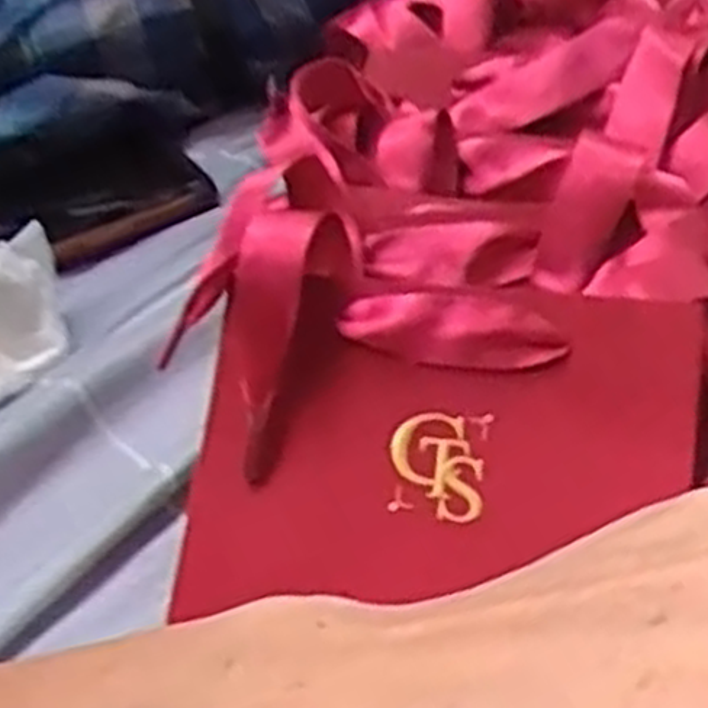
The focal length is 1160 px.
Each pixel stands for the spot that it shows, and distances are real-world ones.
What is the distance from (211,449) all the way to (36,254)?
0.472ft

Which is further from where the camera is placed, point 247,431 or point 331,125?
point 331,125

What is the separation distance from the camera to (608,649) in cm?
13.4

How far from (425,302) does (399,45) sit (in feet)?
0.497

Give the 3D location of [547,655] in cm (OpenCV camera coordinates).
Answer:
(2.3, 3.6, 13.7)

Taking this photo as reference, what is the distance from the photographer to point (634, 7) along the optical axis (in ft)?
1.308

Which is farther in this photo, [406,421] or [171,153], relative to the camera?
[171,153]

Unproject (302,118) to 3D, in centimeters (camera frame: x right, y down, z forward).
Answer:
(-1.8, -8.3, 41.0)

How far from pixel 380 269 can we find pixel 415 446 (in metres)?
0.062

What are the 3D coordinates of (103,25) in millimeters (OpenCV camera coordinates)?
(-115, -151, 544)

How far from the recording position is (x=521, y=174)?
39.8cm

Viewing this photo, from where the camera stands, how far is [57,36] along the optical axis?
0.556m

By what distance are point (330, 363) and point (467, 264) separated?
5.5 cm

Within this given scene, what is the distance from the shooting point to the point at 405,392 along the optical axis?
0.332 metres

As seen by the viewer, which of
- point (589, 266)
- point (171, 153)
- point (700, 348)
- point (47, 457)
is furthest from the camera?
point (171, 153)

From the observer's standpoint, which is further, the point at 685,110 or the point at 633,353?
the point at 685,110

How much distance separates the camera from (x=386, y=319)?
13.21 inches

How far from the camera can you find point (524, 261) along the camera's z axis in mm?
355

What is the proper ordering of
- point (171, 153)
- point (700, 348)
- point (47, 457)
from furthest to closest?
1. point (171, 153)
2. point (47, 457)
3. point (700, 348)

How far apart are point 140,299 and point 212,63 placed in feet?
0.469

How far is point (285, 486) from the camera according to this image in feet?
1.100

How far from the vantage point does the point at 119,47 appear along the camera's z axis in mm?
526

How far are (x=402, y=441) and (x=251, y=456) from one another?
0.044 metres
